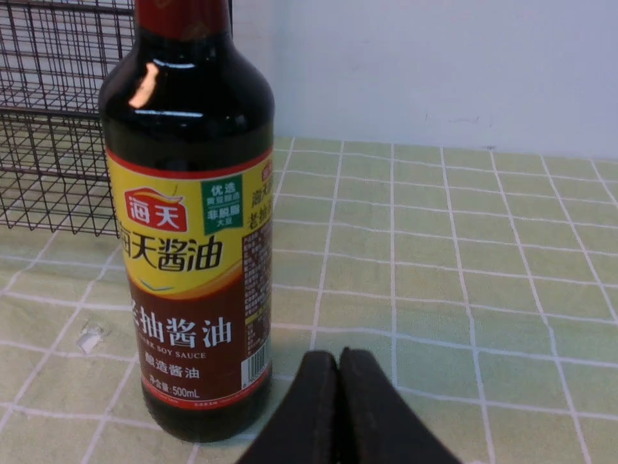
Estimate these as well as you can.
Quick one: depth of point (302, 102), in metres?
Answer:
It's about 0.57 metres away.
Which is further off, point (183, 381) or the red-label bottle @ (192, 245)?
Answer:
The farther one is point (183, 381).
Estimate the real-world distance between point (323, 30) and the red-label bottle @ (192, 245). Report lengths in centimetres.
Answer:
They're about 38 centimetres apart.
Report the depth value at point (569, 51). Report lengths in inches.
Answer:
About 20 inches.
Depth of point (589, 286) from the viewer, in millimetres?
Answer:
The camera is 403 millimetres from point (589, 286).
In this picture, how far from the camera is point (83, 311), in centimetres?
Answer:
Somewhere near 36 centimetres.
